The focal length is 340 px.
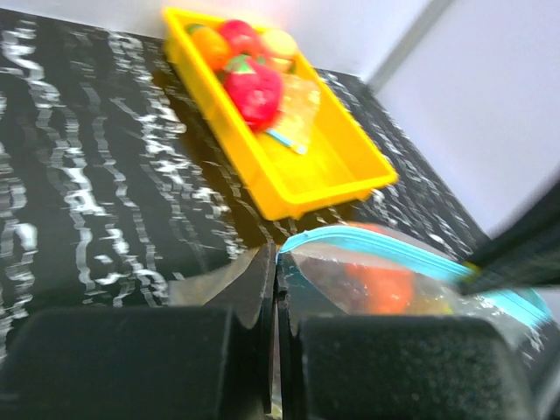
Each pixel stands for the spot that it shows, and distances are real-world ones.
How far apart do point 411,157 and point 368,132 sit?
0.386 ft

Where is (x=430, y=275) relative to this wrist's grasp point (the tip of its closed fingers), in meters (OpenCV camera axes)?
(0.084, 0.015, 0.037)

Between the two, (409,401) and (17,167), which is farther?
(17,167)

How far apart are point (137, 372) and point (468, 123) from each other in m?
0.881

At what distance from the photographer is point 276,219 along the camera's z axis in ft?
1.412

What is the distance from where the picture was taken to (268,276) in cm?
11.1

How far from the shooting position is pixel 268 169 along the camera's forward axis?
0.395 m

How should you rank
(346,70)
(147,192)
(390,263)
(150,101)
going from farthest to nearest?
(346,70)
(150,101)
(147,192)
(390,263)

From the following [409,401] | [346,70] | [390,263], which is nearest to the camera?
[409,401]

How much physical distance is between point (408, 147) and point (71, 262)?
70.5cm

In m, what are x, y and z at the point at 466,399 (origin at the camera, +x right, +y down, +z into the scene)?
(0.017, 0.017, 0.030)

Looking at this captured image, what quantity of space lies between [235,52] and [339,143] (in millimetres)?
225

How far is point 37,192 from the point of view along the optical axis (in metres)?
0.315

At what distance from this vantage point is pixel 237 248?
38.8 centimetres

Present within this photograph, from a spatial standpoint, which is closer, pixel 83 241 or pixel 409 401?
pixel 409 401

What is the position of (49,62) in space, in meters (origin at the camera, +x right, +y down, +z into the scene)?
(-0.285, -0.185, 0.414)

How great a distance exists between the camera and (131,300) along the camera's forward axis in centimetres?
30.0

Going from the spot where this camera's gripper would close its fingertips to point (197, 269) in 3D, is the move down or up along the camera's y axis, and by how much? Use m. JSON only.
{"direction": "down", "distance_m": 0.038}

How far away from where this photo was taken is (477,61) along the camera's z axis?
0.734 meters

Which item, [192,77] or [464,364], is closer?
[464,364]

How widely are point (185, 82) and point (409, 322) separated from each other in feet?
1.803

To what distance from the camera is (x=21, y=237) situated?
28.6cm

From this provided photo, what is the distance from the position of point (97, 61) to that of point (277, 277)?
478 mm

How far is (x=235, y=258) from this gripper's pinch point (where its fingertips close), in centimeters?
23.6

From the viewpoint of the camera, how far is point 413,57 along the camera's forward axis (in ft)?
2.750

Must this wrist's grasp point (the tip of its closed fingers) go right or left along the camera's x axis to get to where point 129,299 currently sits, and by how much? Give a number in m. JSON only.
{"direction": "left", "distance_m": 0.132}

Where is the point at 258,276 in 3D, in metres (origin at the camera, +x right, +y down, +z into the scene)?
(-0.007, 0.020, 0.110)
